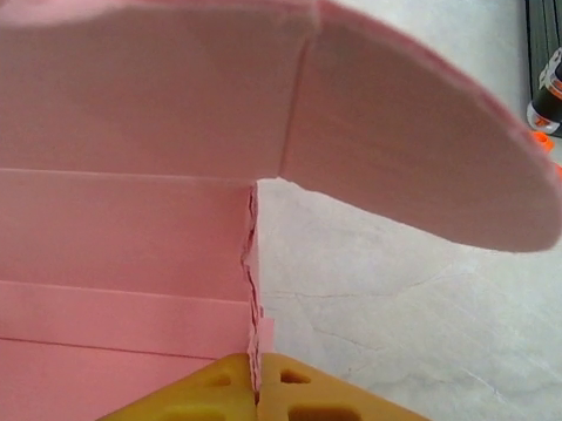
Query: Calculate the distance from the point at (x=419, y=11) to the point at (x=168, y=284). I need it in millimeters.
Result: 306 millimeters.
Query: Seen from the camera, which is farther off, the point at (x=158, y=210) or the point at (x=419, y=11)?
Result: The point at (x=419, y=11).
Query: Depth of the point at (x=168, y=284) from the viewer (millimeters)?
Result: 143 millimeters.
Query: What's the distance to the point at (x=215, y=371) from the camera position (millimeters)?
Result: 81 millimeters.
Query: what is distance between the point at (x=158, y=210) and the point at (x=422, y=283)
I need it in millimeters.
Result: 146 millimeters.
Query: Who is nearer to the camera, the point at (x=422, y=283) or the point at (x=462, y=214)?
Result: The point at (x=462, y=214).
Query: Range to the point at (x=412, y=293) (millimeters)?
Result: 214 millimeters.
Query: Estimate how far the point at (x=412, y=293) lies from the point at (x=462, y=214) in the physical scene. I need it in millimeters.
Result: 137 millimeters.
